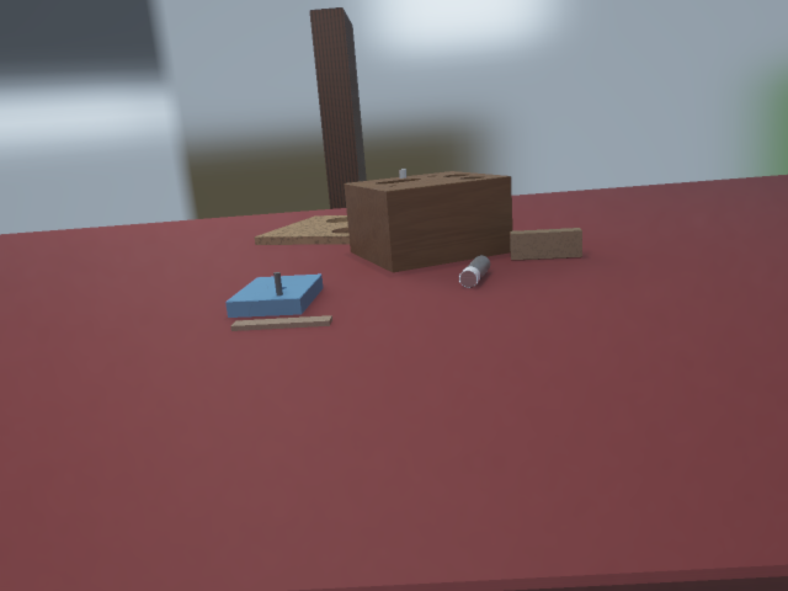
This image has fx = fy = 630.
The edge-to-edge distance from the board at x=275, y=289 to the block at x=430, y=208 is 7 cm.
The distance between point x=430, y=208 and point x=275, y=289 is 16 cm.
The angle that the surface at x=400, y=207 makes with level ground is 90°.
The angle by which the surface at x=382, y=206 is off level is 90°.
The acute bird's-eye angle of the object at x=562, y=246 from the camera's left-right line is 9°.
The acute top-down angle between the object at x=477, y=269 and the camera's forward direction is 21°.
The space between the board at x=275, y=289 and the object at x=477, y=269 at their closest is 11 cm.
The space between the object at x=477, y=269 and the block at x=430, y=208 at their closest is 5 cm.
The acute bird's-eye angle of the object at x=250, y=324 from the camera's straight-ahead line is 85°.
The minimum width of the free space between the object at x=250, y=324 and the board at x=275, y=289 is 2 cm.
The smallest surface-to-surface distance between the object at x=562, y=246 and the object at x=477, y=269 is 4 cm.
